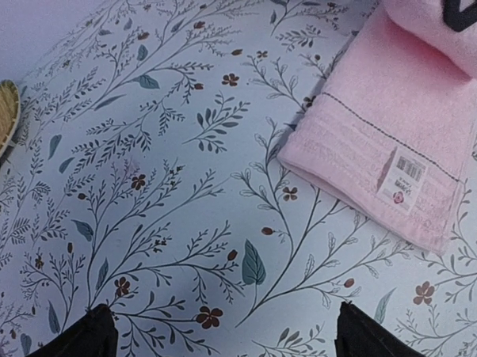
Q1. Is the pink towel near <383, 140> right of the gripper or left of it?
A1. right

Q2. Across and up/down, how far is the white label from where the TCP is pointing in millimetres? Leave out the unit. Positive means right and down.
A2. [+131, -11]

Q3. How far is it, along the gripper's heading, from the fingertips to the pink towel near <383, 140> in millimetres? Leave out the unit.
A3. 124

